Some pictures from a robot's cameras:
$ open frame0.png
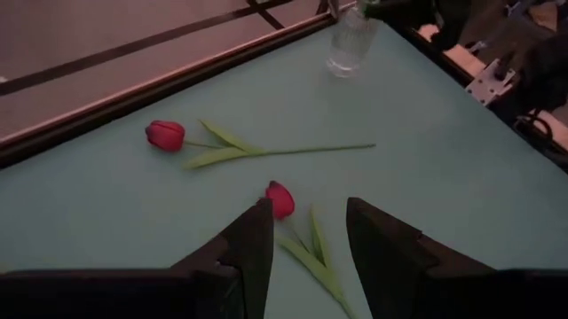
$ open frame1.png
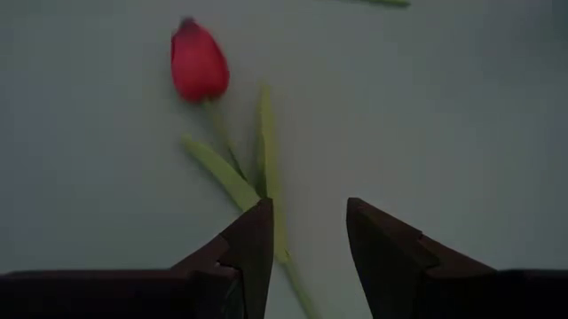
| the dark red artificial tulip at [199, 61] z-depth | 167 mm |
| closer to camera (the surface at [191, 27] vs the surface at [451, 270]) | the surface at [451, 270] |
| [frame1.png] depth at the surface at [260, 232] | 76 mm |
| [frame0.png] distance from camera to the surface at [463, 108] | 561 mm |
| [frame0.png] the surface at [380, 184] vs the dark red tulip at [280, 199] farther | the surface at [380, 184] |
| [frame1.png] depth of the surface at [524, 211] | 272 mm |
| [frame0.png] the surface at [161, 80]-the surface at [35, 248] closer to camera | the surface at [35, 248] |
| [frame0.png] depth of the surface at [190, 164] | 371 mm |
